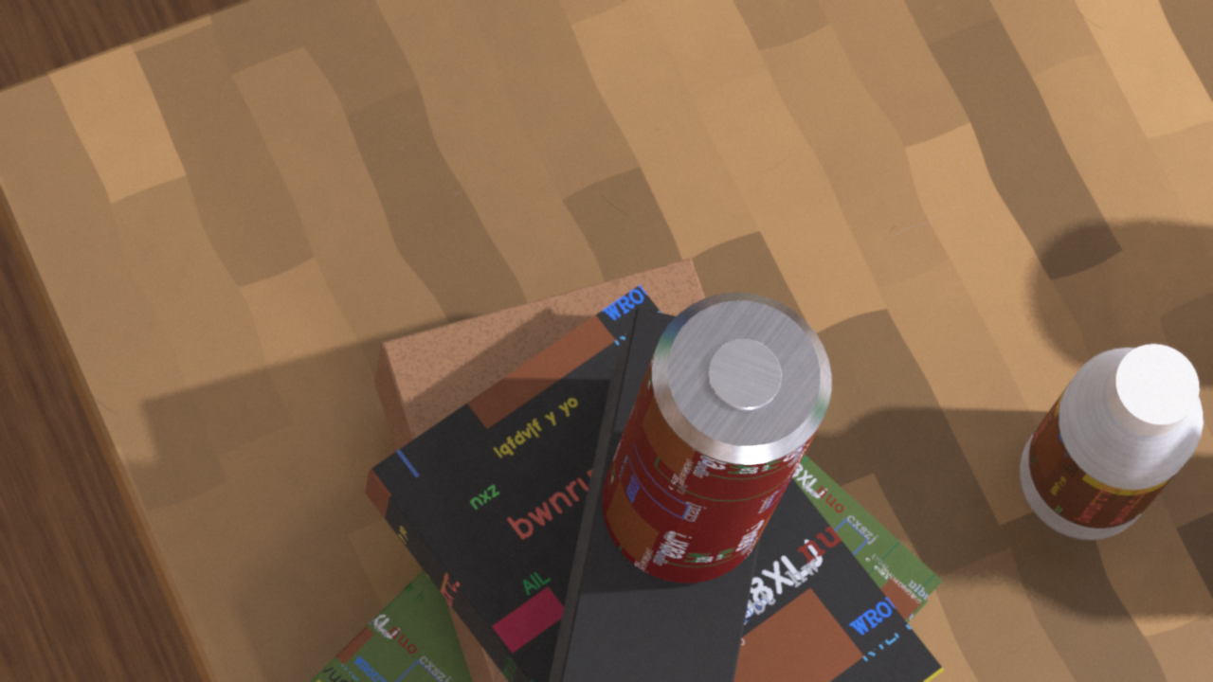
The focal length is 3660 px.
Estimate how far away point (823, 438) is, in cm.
138.7
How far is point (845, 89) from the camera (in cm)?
143.8
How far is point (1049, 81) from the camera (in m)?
1.45
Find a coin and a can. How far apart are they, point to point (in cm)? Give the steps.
Coin: pixel (744, 374), depth ≈ 106.1 cm
Can: pixel (708, 451), depth ≈ 105.7 cm
Offset in the image plane ≈ 2.4 cm
Depth offset = 106.1 − 105.7 = 0.4 cm
Straight-line distance = √(offset in the image plane² + depth offset²) = √(2.4² + 0.4²) = 2.4 cm
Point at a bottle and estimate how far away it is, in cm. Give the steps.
Pixel: (1113, 440)
Opposite edges: (1060, 395), (1167, 483)
Apparent span = √((1167 − 1060)² + (483 − 395)²) = 139 px
Actual span ≈ 5.0 cm
Depth = focal length × actual span / apparent span = 3660 × 5.0 / 139 = 131.7 cm
